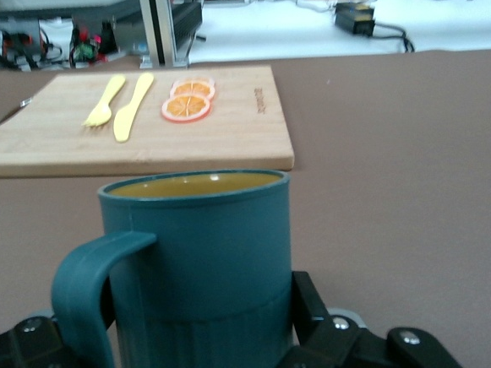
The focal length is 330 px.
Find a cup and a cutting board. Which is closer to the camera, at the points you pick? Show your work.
Cup: pixel (193, 249), depth ≈ 10.2 cm
Cutting board: pixel (45, 142), depth ≈ 34.2 cm
Compare the depths: 10.2 < 34.2
Answer: cup
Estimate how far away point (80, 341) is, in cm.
8.7
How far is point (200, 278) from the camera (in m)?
0.103
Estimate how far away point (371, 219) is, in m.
0.250
